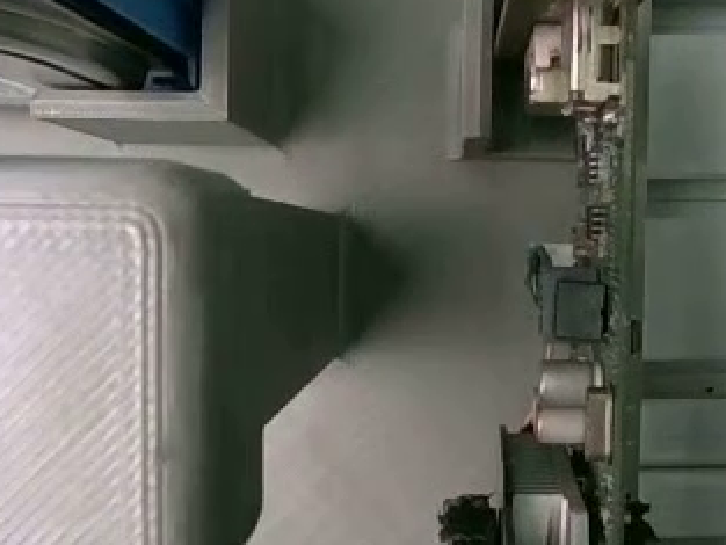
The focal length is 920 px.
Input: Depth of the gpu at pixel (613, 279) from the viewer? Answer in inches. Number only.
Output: 4.7
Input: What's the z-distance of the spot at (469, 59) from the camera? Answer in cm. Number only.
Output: 15.3
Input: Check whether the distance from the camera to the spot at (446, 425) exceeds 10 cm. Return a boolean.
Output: True
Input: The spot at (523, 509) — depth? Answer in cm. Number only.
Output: 12.3
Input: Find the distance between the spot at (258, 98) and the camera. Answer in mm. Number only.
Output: 173
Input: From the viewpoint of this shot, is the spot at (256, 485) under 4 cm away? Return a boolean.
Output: False
